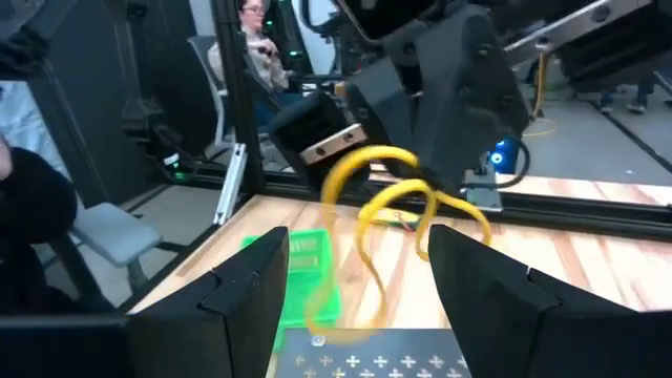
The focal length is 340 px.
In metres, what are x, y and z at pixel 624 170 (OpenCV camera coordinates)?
(2.052, -0.115, 2.390)

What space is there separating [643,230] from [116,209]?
985 millimetres

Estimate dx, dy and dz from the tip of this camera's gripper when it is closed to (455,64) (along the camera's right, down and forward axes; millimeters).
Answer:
(36, -65, 22)

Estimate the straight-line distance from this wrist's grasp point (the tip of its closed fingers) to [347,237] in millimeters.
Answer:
428

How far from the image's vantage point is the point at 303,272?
0.47 m

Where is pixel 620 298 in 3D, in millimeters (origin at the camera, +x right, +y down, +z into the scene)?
(332, 129, 393)

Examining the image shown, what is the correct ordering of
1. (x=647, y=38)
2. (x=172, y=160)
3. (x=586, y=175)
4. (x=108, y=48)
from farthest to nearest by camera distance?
1. (x=586, y=175)
2. (x=108, y=48)
3. (x=172, y=160)
4. (x=647, y=38)

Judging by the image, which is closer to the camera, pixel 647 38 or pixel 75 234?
pixel 647 38

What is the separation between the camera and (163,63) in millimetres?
2607

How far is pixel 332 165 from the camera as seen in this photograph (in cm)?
20.7

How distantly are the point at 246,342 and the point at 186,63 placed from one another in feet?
10.45

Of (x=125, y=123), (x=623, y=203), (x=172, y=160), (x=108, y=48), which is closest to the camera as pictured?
(x=623, y=203)

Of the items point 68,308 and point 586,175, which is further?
point 586,175

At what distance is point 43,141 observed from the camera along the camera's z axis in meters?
1.82

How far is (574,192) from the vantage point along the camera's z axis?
0.60 meters

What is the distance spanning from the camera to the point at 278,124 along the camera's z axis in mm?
192

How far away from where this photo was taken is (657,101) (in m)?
3.64

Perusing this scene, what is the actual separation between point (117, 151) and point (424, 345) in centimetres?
252.0

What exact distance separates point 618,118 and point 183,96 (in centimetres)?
411.2

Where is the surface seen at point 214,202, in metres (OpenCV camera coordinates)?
(-0.229, 0.029, 0.661)

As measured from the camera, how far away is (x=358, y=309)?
0.41 m

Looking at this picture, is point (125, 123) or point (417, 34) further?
point (125, 123)

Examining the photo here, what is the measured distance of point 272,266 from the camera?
84mm

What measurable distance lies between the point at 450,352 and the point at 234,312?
6.98 inches

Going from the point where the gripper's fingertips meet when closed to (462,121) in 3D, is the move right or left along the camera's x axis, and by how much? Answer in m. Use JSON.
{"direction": "right", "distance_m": 0.040}

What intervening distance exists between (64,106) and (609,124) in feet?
14.19

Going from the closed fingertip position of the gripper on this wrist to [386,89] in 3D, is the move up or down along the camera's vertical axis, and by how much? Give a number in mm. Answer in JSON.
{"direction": "up", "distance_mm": 61}
